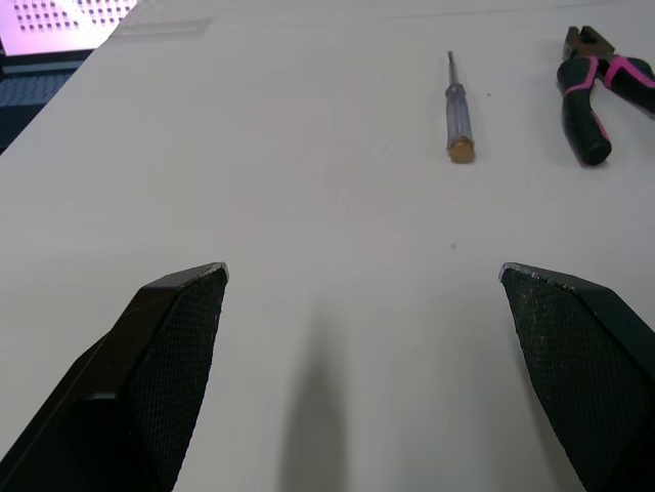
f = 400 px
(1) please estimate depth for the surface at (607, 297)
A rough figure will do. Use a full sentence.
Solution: The estimated depth of the surface at (607, 297) from the camera is 0.07 m.
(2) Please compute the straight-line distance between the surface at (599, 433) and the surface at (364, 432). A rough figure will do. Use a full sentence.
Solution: The direct distance between the surface at (599, 433) and the surface at (364, 432) works out to 0.08 m.
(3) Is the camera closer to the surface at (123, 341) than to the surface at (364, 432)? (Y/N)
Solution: Y
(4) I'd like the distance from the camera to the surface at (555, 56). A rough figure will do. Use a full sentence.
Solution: The distance between the camera and the surface at (555, 56) comes out to 0.29 m.
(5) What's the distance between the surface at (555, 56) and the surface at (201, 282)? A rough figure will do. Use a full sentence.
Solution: In the real scene, the surface at (555, 56) and the surface at (201, 282) are separated by 0.32 m, point to point.
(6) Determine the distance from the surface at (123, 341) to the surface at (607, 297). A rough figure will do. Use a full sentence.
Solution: The distance from the surface at (123, 341) to the surface at (607, 297) is 0.08 m.
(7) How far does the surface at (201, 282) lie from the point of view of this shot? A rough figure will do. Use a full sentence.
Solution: Relative to the camera, the surface at (201, 282) sits at a depth of 0.09 m.
